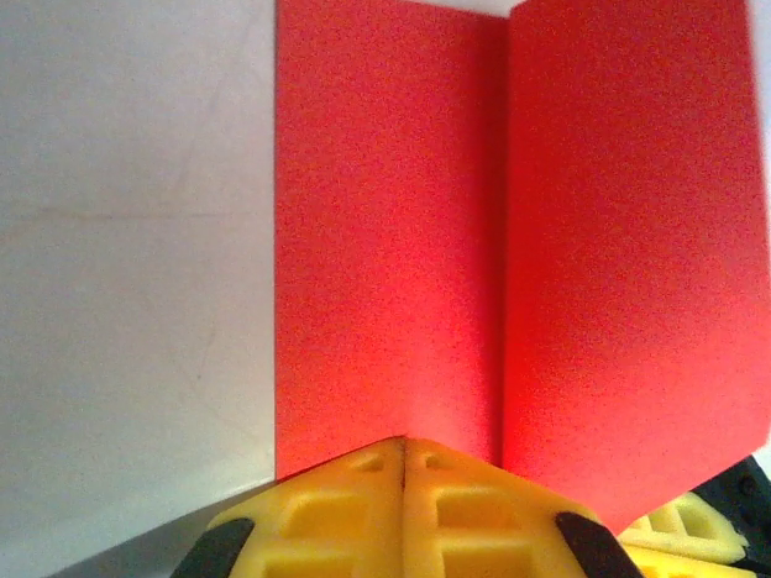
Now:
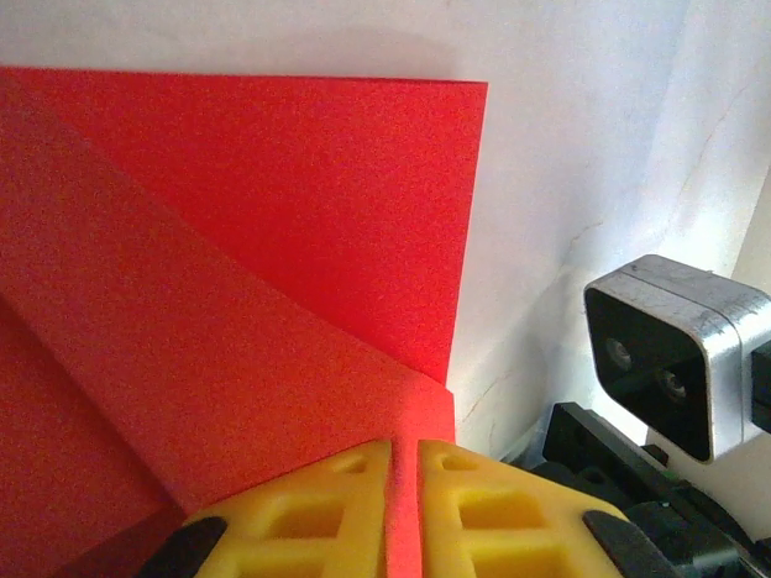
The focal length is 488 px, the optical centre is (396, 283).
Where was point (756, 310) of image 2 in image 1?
out of view
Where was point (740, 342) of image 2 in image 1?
out of view
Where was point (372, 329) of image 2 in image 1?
moved
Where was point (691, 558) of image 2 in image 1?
out of view
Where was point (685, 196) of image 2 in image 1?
out of view
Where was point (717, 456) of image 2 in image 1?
out of view
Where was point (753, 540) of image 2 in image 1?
out of view
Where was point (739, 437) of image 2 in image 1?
out of view
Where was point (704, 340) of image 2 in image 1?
out of view
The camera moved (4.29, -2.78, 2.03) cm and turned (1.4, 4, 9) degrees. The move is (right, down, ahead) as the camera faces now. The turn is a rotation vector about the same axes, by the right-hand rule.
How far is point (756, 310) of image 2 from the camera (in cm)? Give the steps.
Same point in image 1: out of view, so can't triangulate
Estimated depth: about 10.9 cm
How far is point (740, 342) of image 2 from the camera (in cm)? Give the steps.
Same point in image 1: out of view, so can't triangulate
Estimated depth: about 10.8 cm
